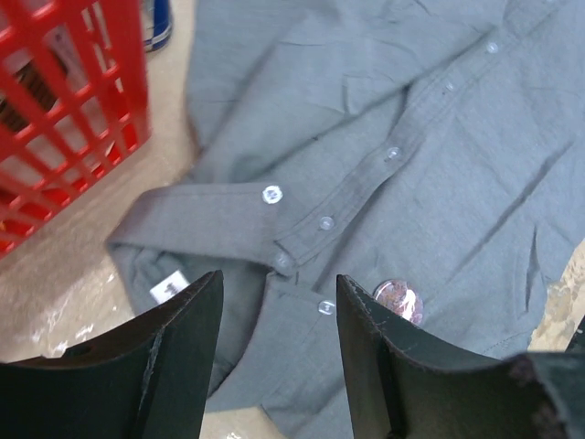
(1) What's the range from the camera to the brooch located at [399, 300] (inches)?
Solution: Depth: 11.6 in.
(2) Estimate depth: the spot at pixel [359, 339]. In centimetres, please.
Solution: 9.6 cm.
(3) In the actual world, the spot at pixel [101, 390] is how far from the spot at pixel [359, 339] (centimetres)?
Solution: Looks like 6.3 cm.
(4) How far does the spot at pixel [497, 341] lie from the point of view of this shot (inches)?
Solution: The depth is 12.1 in.
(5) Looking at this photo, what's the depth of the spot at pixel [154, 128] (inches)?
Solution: It's 10.9 in away.
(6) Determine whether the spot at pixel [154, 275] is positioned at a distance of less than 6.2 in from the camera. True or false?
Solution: false
